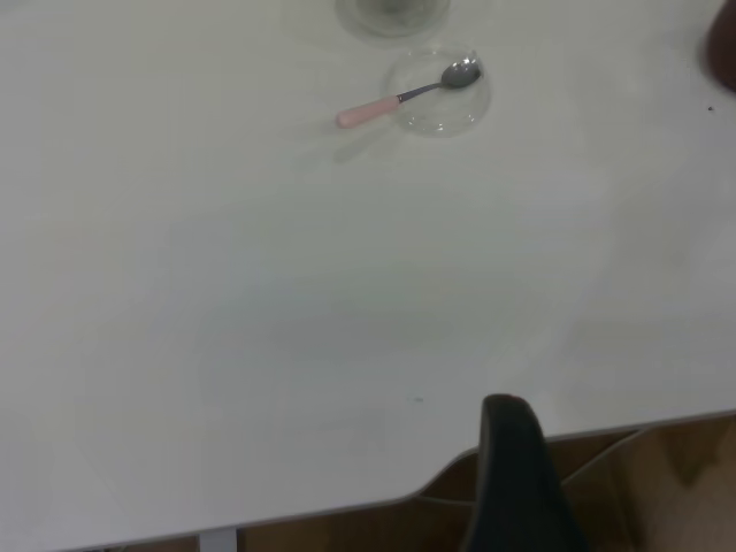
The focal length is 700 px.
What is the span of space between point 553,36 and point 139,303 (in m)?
0.403

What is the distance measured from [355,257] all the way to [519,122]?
0.176 m

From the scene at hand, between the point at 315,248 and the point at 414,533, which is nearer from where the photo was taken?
the point at 315,248

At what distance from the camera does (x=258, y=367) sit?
48.7 cm

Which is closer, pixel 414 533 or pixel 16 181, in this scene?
pixel 16 181

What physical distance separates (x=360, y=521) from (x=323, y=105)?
933 mm

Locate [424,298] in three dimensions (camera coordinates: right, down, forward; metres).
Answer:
(0.035, 0.010, 0.506)

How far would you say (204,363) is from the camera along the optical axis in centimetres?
48.9

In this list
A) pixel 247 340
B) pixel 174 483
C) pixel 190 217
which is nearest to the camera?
pixel 174 483

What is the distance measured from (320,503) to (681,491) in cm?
108.5

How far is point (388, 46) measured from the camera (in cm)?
60.3

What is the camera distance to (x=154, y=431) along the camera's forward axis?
1.543ft

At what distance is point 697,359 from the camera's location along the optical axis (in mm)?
482

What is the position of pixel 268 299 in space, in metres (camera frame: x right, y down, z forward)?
(-0.077, 0.011, 0.508)

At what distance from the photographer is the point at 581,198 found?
537 millimetres

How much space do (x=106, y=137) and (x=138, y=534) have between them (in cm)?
30.9

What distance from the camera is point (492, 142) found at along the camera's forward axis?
1.839 feet

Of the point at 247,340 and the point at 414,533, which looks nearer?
the point at 247,340

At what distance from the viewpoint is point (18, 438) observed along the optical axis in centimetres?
47.0

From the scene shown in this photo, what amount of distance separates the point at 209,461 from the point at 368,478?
10.4 centimetres

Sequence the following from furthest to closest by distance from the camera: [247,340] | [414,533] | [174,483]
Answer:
[414,533] → [247,340] → [174,483]

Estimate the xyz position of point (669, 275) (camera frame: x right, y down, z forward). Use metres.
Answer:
(0.211, -0.006, 0.509)

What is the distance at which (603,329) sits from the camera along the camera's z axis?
493 mm
